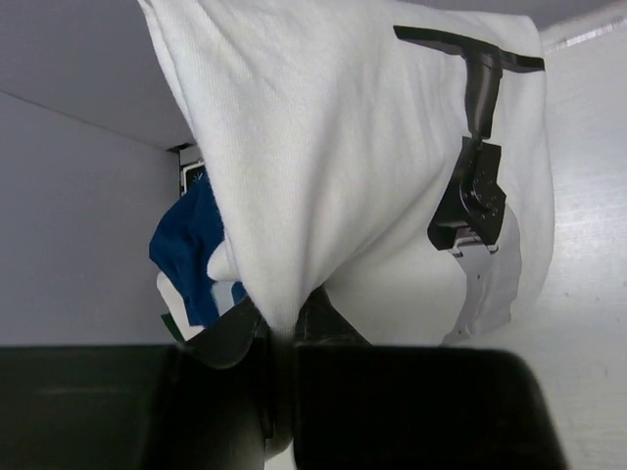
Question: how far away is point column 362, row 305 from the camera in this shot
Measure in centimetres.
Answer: Looks like 17.0 centimetres.

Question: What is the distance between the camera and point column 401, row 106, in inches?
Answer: I'd estimate 5.5 inches.

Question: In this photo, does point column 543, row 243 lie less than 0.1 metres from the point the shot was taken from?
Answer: no

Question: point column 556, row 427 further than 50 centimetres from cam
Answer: no

